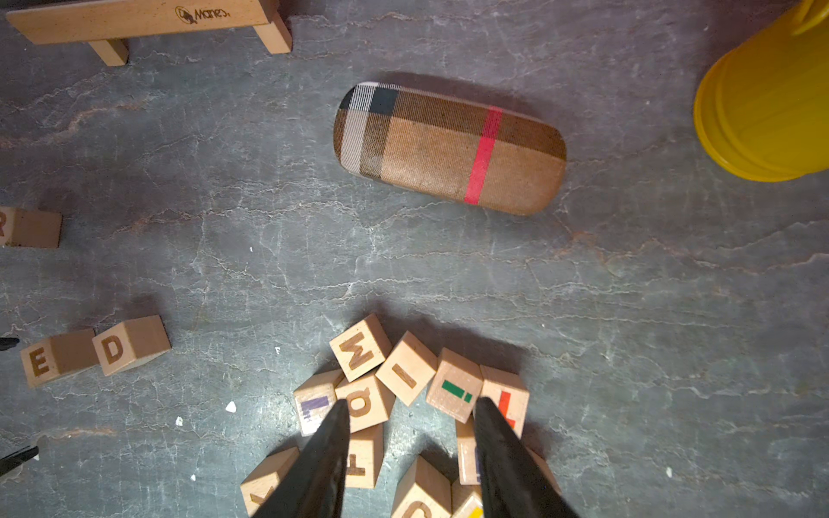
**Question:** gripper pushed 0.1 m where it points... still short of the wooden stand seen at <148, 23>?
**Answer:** Yes

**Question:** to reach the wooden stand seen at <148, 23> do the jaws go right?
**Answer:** No

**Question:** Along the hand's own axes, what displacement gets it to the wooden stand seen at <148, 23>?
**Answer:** 0.187 m to the left, then 0.133 m up, then 0.187 m forward

